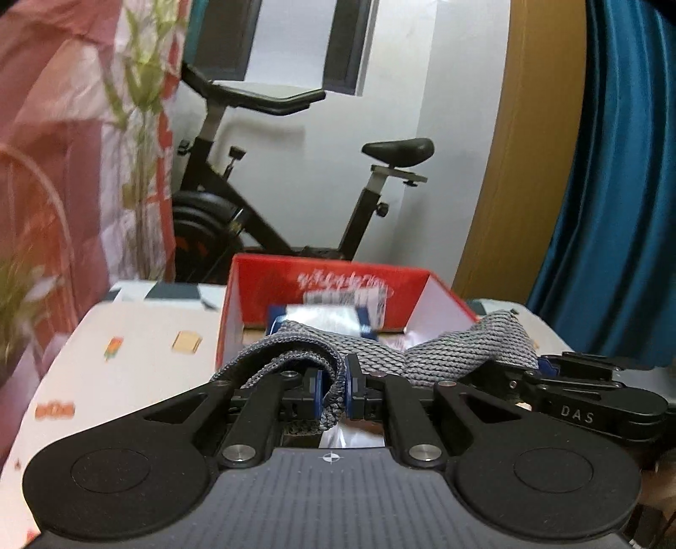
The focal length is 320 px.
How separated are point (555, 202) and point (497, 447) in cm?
105.2

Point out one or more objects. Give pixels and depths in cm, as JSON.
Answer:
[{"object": "white table", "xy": [127, 363], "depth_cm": 36.0}, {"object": "open red box", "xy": [334, 287], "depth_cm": 46.7}]

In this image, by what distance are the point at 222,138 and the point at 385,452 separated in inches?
50.91

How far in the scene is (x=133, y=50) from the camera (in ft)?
1.233

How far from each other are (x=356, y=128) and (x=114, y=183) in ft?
3.238

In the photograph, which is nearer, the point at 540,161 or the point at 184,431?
the point at 184,431

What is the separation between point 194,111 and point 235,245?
22.76 inches

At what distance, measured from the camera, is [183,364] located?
388mm

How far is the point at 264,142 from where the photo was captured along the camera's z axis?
3.761 feet

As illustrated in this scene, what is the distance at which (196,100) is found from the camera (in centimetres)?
98.4

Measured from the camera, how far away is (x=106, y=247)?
1.575 ft

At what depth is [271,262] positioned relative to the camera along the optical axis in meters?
0.431

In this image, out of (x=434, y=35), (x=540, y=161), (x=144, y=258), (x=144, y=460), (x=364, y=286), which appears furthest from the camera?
(x=434, y=35)

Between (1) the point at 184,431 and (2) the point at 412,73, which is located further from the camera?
(2) the point at 412,73

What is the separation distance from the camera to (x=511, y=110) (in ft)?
2.130

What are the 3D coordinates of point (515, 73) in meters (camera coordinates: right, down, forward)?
(0.500, -0.575, 0.606)

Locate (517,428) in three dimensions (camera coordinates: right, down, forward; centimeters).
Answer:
(4.5, 3.5, 6.1)

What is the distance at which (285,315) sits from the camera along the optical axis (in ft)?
1.280
